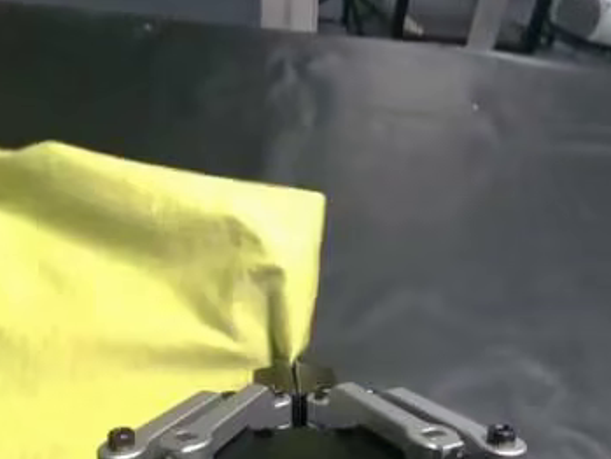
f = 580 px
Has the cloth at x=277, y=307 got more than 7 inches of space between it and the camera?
yes

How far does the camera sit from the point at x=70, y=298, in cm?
about 24.3 centimetres

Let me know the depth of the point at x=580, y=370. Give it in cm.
about 26.3 centimetres

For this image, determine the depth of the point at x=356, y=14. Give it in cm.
about 225.6 centimetres

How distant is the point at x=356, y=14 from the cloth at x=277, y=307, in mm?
about 2190 millimetres

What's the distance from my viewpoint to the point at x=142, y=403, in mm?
about 239 millimetres

